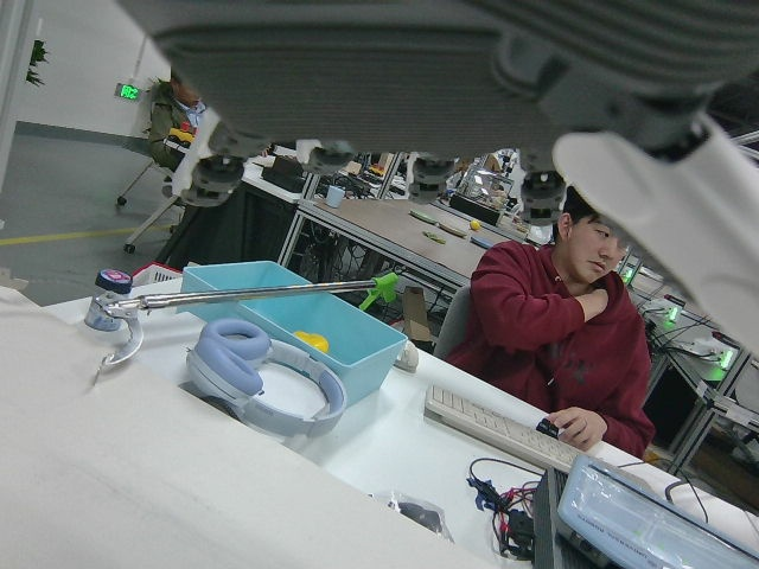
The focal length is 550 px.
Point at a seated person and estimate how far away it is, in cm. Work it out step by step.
Location: (557, 320)
Endpoints: (482, 256), (649, 369)
Span in the image = sqrt((649 - 482)^2 + (369 - 256)^2) = 202 px
True span: about 42.4 cm
Depth = focal length * true span / span in the image = 550 * 42.4 / 202 = 115.4 cm
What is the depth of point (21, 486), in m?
0.37
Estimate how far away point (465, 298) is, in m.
1.26
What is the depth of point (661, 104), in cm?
6.9
